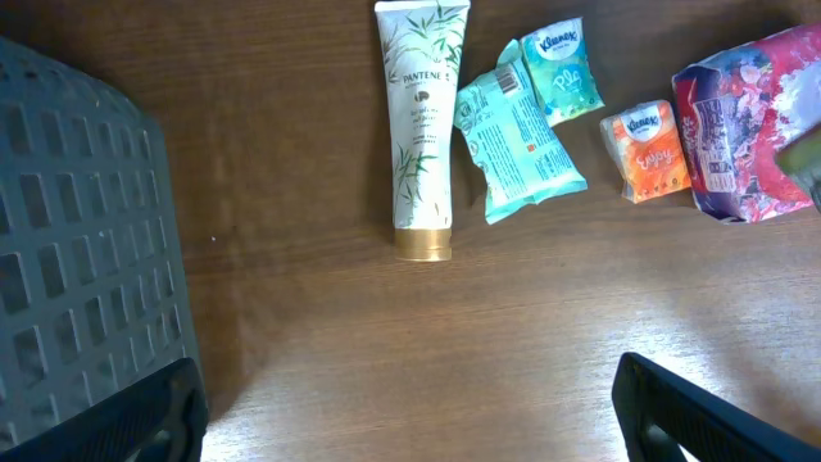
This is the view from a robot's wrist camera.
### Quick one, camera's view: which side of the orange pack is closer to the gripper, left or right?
left

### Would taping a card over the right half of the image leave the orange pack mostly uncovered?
no

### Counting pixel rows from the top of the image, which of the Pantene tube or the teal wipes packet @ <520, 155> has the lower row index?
the Pantene tube

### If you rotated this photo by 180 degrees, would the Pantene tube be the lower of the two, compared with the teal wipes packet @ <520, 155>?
yes

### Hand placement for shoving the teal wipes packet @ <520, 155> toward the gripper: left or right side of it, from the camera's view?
right

